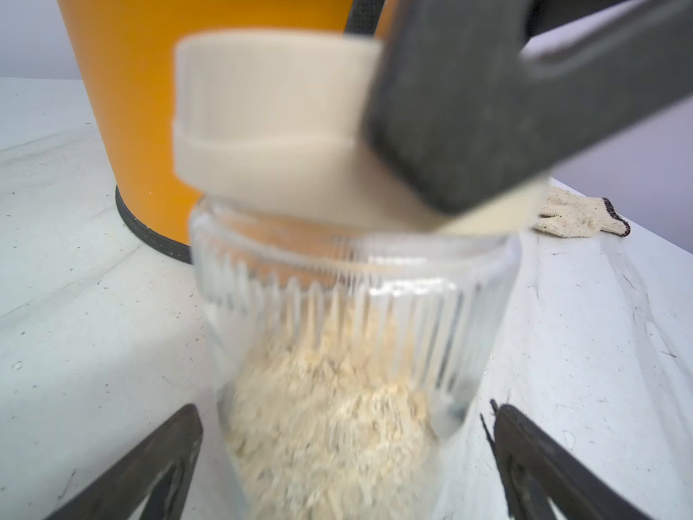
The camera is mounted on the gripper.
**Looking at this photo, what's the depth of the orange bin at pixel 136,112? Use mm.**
163 millimetres

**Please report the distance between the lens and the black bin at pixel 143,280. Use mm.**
not in frame

